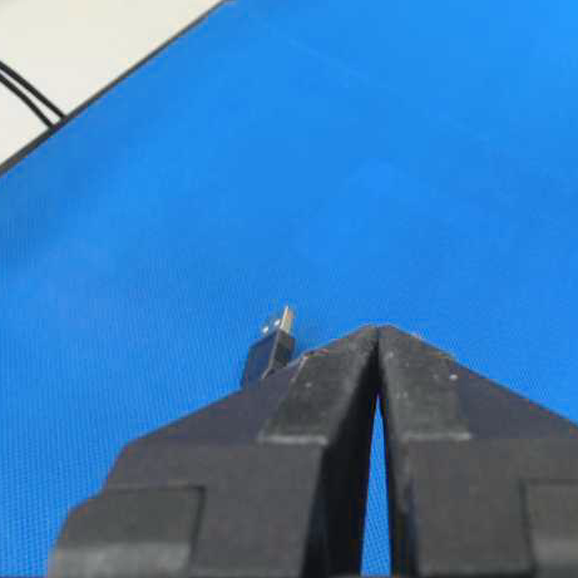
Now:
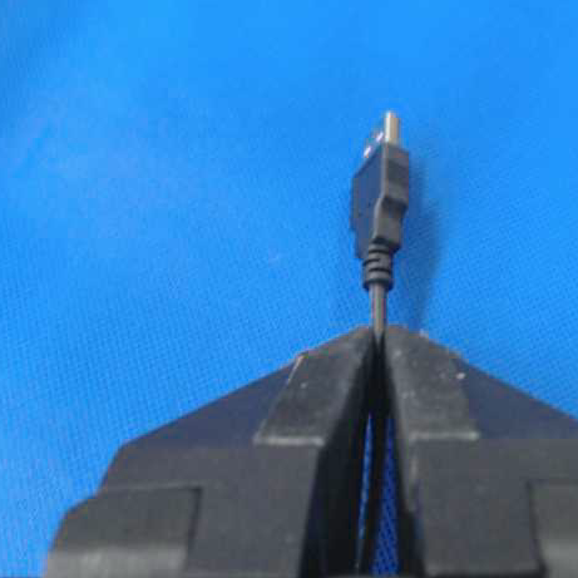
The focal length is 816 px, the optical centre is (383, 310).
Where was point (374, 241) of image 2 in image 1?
hidden
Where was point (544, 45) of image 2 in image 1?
[435, 284]
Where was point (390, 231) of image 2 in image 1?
hidden
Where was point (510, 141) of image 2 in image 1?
hidden
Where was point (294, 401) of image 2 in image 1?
on the gripper
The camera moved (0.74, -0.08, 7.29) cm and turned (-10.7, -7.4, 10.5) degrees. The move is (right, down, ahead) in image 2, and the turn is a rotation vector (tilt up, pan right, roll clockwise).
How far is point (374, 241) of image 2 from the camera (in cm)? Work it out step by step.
Match in image 1: hidden, so can't triangulate
Estimated depth ≈ 16.6 cm
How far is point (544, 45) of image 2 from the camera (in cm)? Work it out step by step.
Match in image 1: (435, 284)
Lens distortion: small
With the camera's turn undone = (435, 284) rotated by (10.7, 7.4, -10.5) degrees = (524, 108)
Shift in y = 108 - 45 = 63 px
Pixels from centre = 108 - 310 = -202 px
Depth = (focal length * move down - pixels from centre * move ahead) / shift = (816 * (-0.08) - (-202) * 7.29) / 63 = (-65.28 - (-1472.58)) / 63 = 1407.3 / 63 = 22.3 cm
